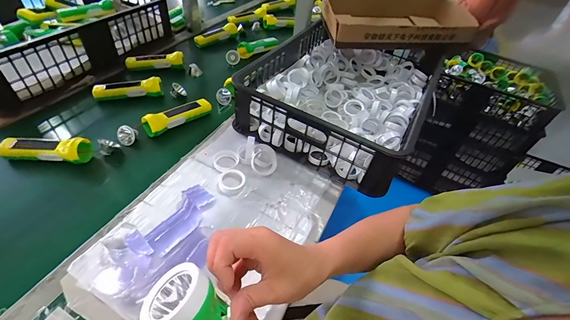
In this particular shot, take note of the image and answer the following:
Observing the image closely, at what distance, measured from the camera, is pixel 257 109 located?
0.668 m

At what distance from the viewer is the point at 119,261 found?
43.1 cm

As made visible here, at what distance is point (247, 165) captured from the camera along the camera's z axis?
61.8 cm

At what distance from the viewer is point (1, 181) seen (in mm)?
656

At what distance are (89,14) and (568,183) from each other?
126.6 cm

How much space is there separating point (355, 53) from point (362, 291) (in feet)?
2.817

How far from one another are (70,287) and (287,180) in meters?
0.403

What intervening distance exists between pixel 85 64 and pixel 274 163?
0.618 metres

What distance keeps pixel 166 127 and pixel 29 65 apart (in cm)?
36.1

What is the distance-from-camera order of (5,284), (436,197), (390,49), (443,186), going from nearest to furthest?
(436,197) → (5,284) → (390,49) → (443,186)

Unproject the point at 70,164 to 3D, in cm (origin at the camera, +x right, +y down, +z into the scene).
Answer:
(-44.8, 0.9, 58.9)

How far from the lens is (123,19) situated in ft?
2.775

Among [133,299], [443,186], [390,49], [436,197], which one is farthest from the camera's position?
[443,186]

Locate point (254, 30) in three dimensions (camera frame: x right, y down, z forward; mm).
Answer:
(-130, -547, 1193)

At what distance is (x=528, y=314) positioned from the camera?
0.178 metres

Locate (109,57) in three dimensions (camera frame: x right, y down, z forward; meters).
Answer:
(-0.516, -0.302, 0.831)

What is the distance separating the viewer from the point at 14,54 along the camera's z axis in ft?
2.087

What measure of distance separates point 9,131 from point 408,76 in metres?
1.105

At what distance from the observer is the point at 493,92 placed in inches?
52.72

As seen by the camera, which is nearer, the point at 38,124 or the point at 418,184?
the point at 38,124

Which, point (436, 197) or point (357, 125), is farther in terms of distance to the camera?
point (357, 125)

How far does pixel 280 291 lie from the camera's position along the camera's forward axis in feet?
0.835

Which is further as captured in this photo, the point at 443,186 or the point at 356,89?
the point at 443,186
